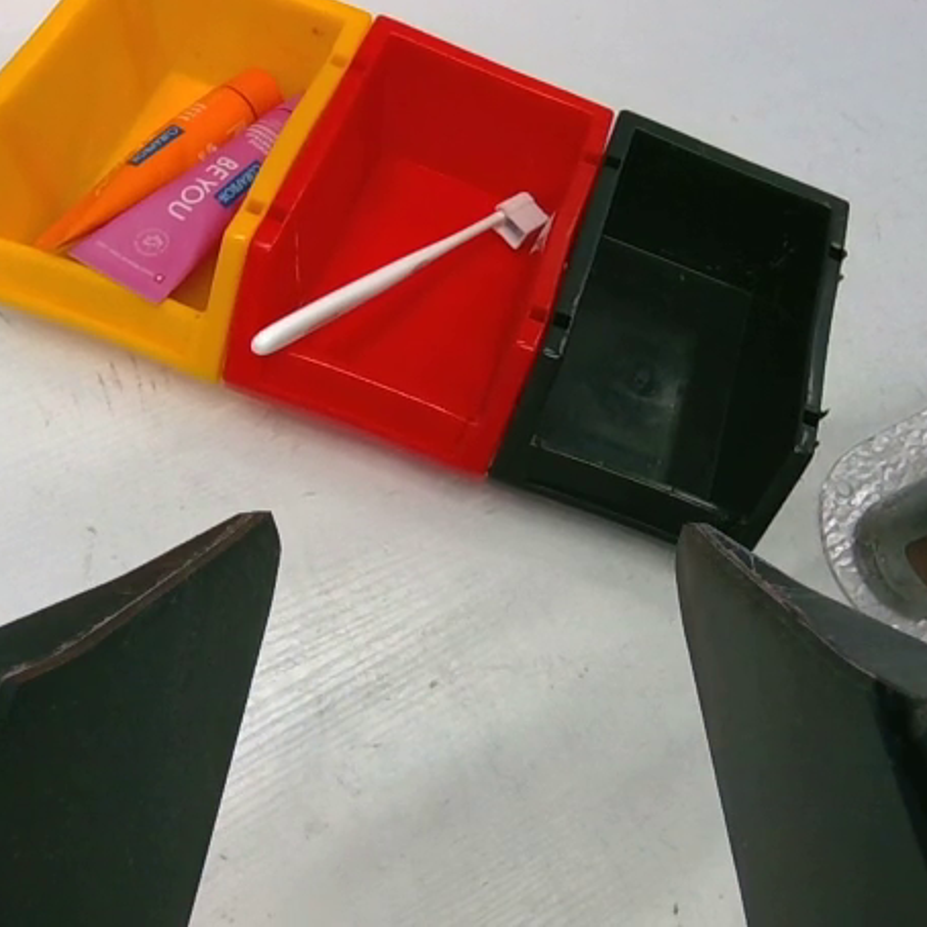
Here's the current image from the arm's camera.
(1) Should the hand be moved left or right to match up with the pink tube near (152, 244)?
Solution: Left, that's it.
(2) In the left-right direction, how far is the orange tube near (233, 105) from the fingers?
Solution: It comes to 0.131 m to the left.
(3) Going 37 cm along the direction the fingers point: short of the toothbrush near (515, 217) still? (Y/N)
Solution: N
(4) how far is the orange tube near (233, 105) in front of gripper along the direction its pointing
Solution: It's 0.296 m.
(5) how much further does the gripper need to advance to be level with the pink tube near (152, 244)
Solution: About 0.202 m along the axis.
